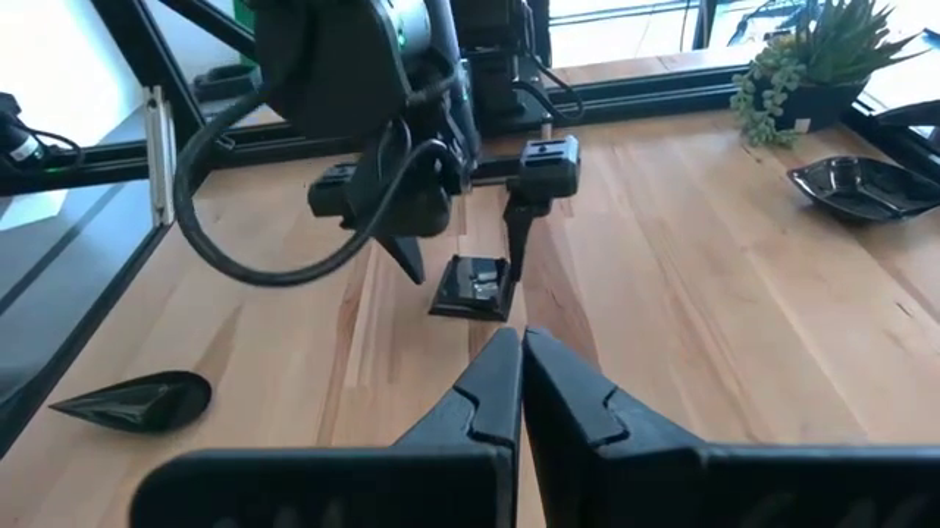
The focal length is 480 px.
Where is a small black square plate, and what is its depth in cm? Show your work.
Pixel: (475, 288)
Endpoints: (440, 283), (513, 291)
Size in pixels = √((513 − 440)² + (291 − 283)²) = 73 px
True size ≈ 6.1 cm
Depth = focal length × true size / size in pixels = 480 × 6.1 / 73 = 40.1 cm
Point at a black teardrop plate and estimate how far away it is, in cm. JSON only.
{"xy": [149, 405], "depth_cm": 32.2}
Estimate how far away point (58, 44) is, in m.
2.481
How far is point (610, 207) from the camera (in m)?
0.445
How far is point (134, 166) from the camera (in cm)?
58.5
